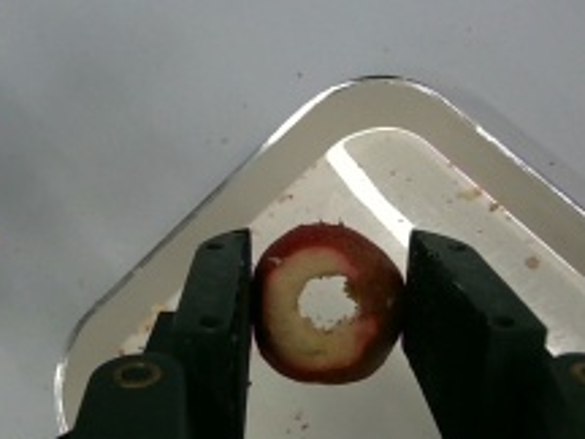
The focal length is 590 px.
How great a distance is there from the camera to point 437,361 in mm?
85

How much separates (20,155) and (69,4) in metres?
0.069

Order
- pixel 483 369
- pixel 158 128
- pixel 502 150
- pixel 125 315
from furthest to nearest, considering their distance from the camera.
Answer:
pixel 158 128
pixel 125 315
pixel 502 150
pixel 483 369

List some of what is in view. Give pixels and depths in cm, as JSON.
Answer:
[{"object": "cored red fruit slice", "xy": [329, 307], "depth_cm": 17.8}]

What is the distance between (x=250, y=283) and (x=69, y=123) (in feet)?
0.553

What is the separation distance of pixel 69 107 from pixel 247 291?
6.88 inches

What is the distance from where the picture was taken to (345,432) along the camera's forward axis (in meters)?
0.166

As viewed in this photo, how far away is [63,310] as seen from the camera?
0.206 meters

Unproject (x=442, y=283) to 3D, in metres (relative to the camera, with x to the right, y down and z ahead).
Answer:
(0.021, 0.009, 0.084)

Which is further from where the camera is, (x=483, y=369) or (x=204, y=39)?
(x=204, y=39)

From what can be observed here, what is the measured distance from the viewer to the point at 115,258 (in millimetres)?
206

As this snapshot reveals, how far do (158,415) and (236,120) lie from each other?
160 millimetres

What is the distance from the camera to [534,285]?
0.165m

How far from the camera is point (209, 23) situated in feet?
0.740

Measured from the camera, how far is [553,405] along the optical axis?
6.5 centimetres

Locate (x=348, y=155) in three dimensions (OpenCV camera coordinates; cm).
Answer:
(1.8, -2.0, 19.1)

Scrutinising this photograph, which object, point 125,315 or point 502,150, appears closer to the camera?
point 502,150

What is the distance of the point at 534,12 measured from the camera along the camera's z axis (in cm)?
19.2
